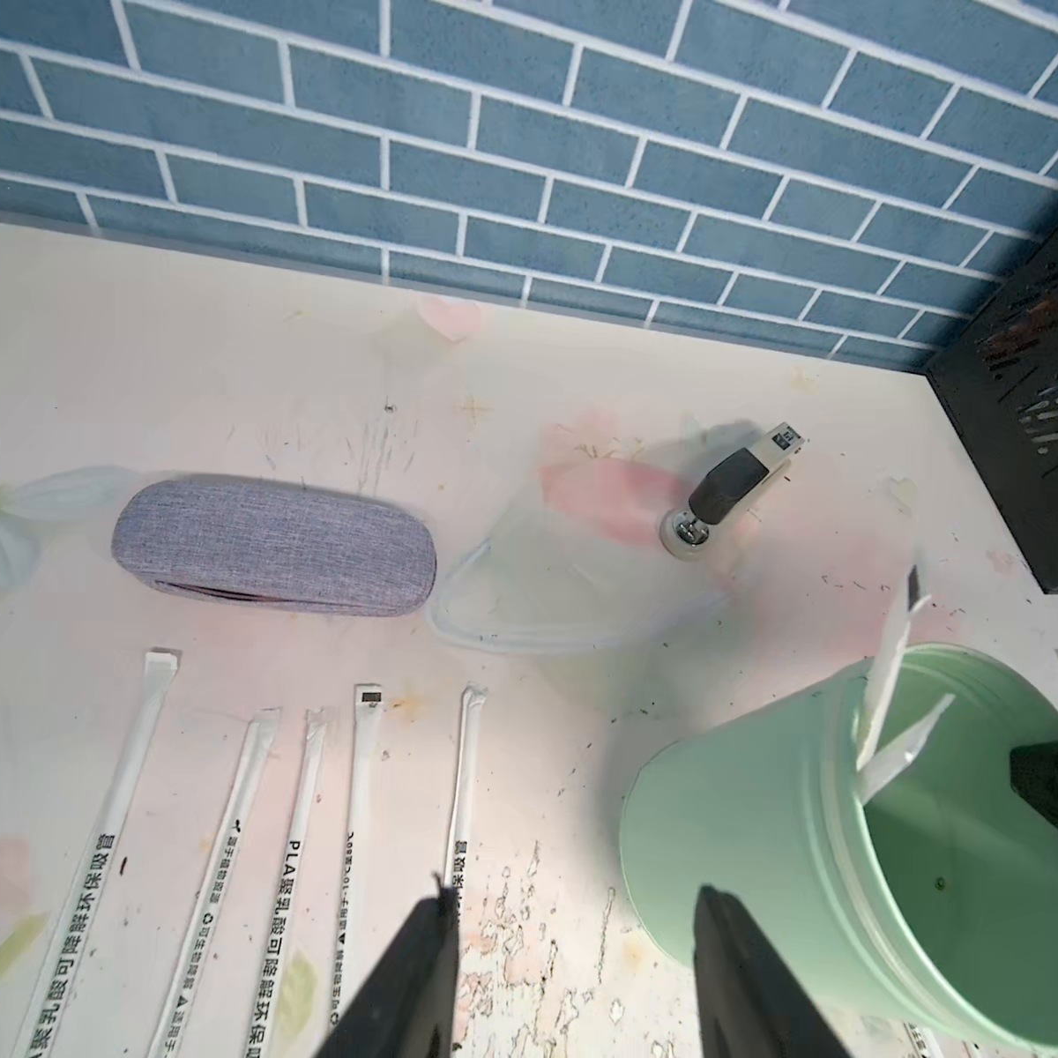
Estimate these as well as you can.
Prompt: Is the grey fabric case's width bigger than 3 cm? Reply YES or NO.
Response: YES

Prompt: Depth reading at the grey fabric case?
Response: The depth is 31.2 cm.

